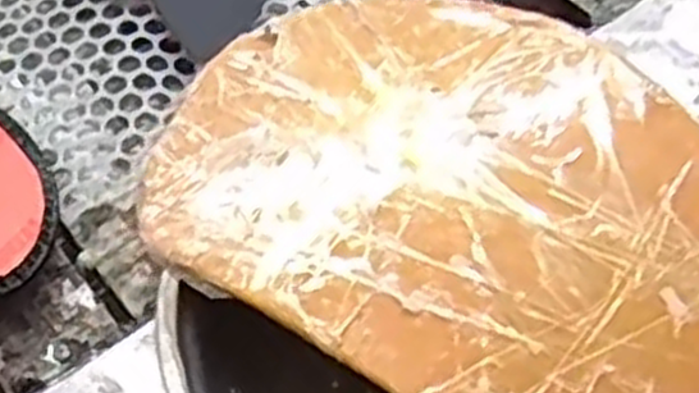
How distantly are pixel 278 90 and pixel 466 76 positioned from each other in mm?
84

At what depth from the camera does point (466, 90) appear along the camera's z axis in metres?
0.442

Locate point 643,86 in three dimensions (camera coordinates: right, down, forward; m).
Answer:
(0.127, -0.047, 0.448)

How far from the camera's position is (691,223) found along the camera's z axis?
0.408 metres

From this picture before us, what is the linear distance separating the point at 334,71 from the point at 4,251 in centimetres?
17.8

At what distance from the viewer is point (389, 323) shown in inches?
14.80

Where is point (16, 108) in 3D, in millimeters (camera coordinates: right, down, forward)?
(-178, -47, 524)

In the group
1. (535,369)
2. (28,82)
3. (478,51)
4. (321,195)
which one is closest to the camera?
(535,369)

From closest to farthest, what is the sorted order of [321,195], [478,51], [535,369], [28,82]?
[535,369]
[321,195]
[478,51]
[28,82]

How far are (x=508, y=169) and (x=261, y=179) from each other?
0.333 feet

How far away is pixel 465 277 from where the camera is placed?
0.386 metres

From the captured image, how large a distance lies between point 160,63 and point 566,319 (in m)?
0.268

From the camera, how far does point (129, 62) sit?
534mm

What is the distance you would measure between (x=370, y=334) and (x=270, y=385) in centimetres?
7.7

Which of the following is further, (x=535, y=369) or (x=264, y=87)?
(x=264, y=87)

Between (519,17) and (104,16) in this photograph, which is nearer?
(519,17)

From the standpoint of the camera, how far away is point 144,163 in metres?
0.410

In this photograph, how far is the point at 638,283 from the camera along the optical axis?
0.389 metres

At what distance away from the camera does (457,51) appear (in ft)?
1.487

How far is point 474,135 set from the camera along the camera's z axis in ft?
1.392

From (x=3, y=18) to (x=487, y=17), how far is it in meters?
0.273

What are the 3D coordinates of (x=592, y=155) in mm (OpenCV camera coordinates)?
(100, -17, 424)

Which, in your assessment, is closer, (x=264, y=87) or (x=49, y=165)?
(x=264, y=87)
